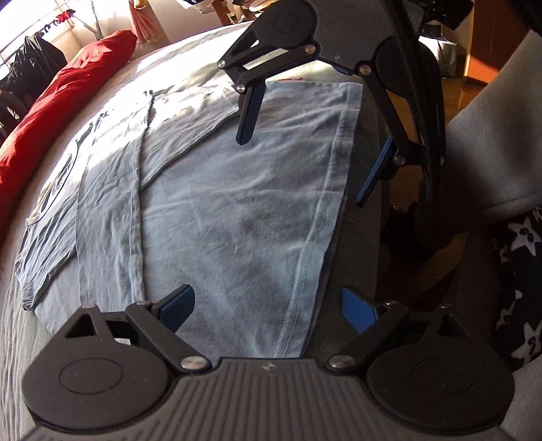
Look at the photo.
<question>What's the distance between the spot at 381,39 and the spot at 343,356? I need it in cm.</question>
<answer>16.7</answer>
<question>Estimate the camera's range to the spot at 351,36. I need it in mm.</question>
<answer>119</answer>
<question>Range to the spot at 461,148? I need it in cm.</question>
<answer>25.1</answer>
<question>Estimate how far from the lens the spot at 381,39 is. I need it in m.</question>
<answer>0.111</answer>
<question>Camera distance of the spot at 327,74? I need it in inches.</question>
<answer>10.4</answer>
